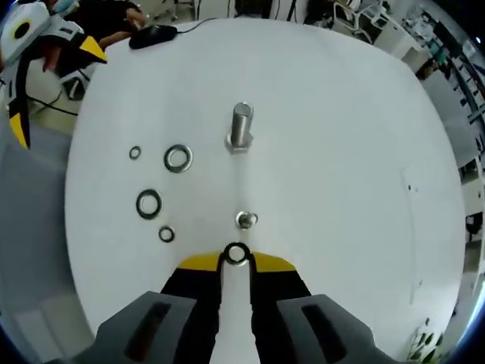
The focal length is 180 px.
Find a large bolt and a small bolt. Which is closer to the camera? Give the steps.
Large bolt: pixel (241, 128), depth: about 16.8 cm
Small bolt: pixel (246, 218), depth: about 18.8 cm
Depths: 16.8 < 18.8
Closer to the camera: large bolt
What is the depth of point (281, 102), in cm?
23.5
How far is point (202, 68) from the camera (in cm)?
25.2
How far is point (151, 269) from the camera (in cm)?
16.8
